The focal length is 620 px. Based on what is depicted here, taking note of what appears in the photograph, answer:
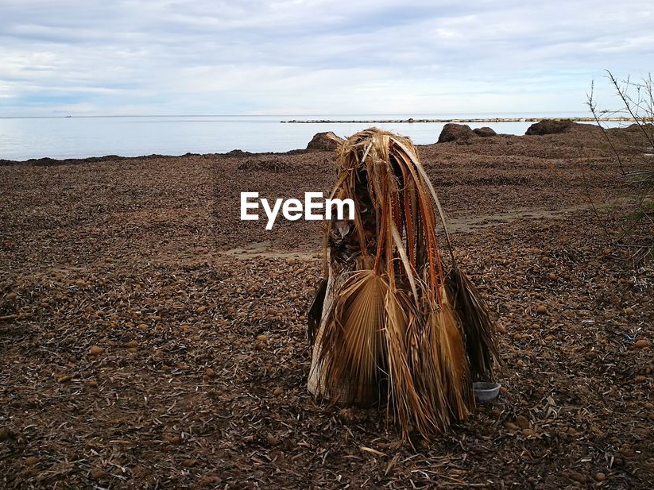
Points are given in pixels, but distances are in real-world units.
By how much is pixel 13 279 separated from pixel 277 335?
2.96 meters

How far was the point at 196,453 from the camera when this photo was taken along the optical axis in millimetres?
3376

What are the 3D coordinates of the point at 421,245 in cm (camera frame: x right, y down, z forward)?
(56, 0, 361)

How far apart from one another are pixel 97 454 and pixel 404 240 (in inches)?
84.2

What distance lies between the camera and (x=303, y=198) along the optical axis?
40.7ft

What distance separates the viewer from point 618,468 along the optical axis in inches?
122

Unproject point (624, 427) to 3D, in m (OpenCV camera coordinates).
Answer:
(1.69, 1.04, 3.48)

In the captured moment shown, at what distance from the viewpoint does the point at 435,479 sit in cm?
310

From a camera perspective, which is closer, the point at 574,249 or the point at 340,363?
the point at 340,363

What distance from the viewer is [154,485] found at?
3.09 meters

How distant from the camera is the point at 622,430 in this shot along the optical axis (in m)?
3.45

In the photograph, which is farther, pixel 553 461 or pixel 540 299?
pixel 540 299

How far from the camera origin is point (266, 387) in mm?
4087

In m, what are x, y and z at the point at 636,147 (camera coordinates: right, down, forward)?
(4.42, -1.39, 8.45)

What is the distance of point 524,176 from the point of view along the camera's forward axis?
13.0 metres

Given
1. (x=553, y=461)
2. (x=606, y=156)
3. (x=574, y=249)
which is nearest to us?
(x=553, y=461)

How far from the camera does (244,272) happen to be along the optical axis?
6699 millimetres

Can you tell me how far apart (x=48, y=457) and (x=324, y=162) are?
46.2ft

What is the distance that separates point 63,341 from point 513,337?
347 centimetres

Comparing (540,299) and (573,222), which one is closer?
(540,299)

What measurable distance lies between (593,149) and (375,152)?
15731 millimetres

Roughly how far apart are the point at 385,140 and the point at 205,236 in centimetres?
593

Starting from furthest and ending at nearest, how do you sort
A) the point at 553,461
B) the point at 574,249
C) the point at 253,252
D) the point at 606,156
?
the point at 606,156
the point at 253,252
the point at 574,249
the point at 553,461
